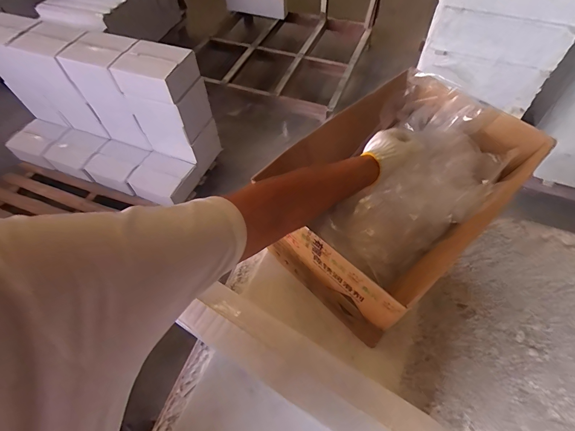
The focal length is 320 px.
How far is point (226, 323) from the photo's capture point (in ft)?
1.413

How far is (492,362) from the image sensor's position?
54.4 centimetres

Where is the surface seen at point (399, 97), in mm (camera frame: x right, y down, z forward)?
(221, -233, 641)

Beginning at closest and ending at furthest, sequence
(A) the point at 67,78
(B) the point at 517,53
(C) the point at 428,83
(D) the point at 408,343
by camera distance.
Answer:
(D) the point at 408,343, (C) the point at 428,83, (B) the point at 517,53, (A) the point at 67,78

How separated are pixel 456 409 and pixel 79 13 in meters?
2.836

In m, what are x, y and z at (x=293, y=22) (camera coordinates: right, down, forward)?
(0.048, -1.493, 2.509)

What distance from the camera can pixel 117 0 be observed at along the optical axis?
2141 millimetres

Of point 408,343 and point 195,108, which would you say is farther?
point 195,108

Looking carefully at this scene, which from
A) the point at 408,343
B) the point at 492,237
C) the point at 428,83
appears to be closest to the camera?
the point at 408,343

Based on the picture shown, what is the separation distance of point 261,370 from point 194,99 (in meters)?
1.332

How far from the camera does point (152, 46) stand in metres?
1.379

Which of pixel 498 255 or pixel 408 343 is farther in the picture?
pixel 498 255

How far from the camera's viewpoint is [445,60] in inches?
52.43

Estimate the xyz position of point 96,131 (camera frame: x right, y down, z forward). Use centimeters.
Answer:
(-102.4, -44.8, 173.5)

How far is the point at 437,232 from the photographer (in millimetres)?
560

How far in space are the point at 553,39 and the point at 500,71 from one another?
0.177m

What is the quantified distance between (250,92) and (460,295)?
1.807 m

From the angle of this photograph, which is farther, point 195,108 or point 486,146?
point 195,108

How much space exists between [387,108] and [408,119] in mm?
65

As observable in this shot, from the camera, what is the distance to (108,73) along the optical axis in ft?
4.486

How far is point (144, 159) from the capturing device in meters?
1.678

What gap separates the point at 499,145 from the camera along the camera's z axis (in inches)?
24.17

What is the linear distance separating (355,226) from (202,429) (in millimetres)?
418
